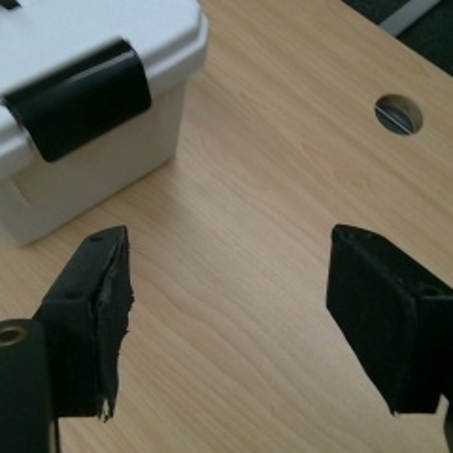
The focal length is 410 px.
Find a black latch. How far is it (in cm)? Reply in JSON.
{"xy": [91, 95], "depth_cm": 20.1}
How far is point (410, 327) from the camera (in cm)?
6.9
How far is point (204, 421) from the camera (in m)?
0.279
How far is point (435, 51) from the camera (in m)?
1.311
